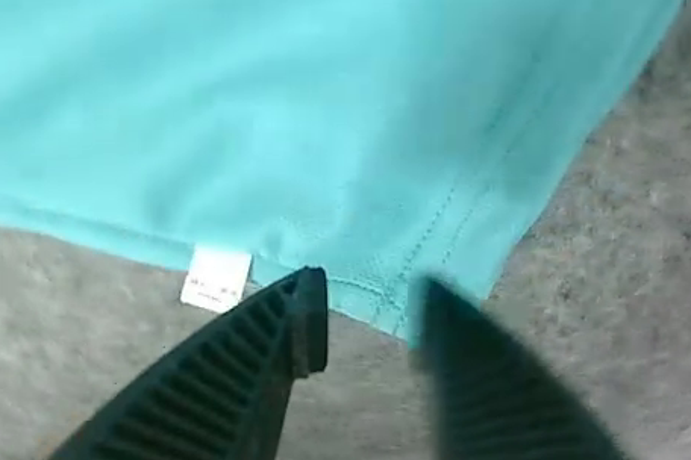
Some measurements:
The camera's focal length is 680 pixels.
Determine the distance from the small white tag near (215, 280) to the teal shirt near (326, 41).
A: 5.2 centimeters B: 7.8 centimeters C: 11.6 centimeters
B: 7.8 centimeters
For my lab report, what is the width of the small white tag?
1.6 centimeters
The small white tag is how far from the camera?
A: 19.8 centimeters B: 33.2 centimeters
A: 19.8 centimeters
